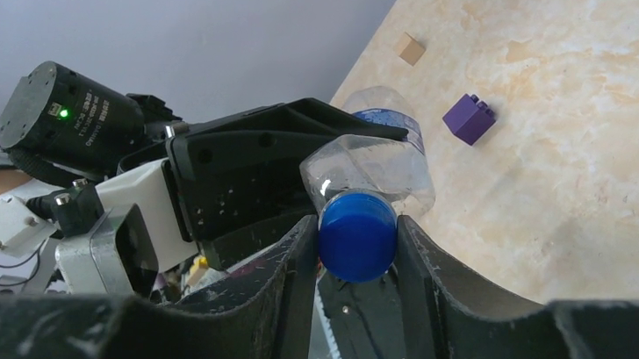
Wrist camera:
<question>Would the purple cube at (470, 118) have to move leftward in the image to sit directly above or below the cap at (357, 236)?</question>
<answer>yes</answer>
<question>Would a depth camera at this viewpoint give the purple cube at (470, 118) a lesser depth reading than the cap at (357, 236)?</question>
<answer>no</answer>
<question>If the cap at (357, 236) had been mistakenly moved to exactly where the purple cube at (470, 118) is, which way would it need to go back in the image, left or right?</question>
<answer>left</answer>
